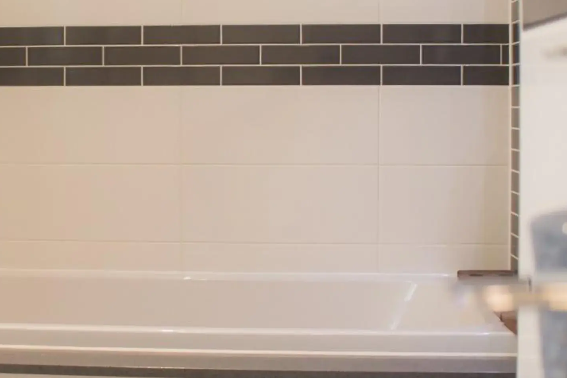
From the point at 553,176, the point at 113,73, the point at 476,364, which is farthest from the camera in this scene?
the point at 113,73

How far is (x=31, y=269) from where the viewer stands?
2.22 m

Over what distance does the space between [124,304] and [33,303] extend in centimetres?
27

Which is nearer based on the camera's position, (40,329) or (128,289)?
(40,329)

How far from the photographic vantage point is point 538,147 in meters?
0.59

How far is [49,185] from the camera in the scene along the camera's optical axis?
2.21 meters

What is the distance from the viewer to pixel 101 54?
2.17m

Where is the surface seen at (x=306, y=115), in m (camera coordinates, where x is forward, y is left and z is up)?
(2.24, -0.06, 0.22)

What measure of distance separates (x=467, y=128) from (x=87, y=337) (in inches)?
49.7

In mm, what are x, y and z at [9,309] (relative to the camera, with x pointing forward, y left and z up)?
(2194, 807, -360)

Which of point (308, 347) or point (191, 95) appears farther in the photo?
point (191, 95)

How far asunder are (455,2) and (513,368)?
110cm

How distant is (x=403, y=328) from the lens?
2178 mm

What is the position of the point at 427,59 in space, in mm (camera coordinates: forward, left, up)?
(2249, -406, 373)

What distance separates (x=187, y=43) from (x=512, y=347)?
1163 mm

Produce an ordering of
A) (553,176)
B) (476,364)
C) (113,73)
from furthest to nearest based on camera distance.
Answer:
(113,73) > (476,364) > (553,176)

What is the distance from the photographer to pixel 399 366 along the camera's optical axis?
1.54 metres

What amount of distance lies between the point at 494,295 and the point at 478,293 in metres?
0.01

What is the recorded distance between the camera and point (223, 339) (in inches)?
63.2

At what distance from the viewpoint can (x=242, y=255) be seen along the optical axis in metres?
2.27

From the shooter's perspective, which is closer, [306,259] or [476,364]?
[476,364]

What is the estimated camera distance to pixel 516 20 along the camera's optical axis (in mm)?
2203

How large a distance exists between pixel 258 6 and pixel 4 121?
83cm
